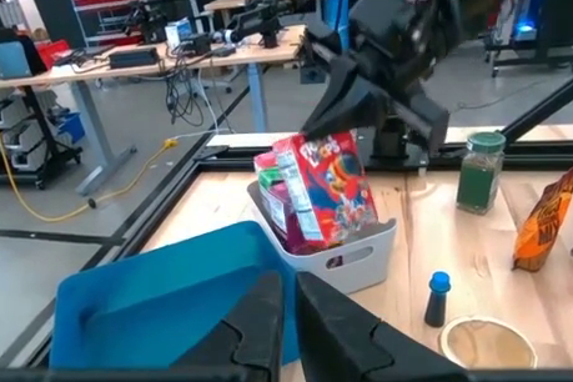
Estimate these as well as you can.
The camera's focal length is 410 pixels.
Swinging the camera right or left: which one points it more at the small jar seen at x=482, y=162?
Right.
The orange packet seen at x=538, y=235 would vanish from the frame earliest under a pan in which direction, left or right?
Left.
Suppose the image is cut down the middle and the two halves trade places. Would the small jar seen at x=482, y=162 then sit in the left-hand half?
Yes.
